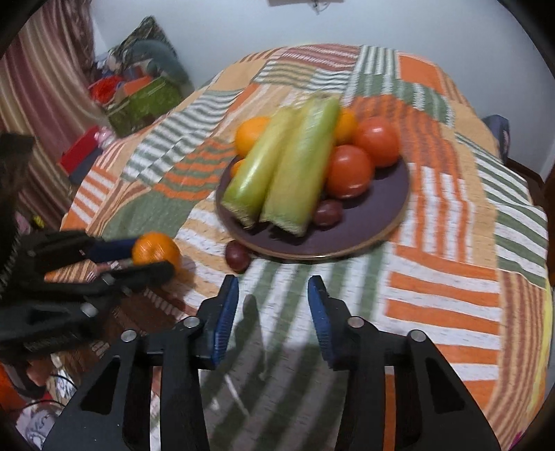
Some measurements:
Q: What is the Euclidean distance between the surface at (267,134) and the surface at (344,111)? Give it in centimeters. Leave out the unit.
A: 8.6
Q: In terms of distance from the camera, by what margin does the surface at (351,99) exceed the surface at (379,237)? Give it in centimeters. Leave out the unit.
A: 16.2
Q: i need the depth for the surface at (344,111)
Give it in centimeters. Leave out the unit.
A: 18.2
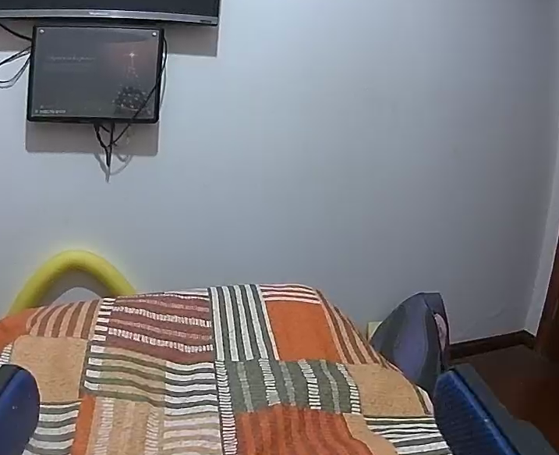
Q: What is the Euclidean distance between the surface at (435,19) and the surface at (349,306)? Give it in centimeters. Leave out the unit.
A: 116.6
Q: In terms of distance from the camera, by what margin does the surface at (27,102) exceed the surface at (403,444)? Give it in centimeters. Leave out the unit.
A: 63.6
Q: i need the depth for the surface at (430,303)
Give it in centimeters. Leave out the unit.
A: 167.5
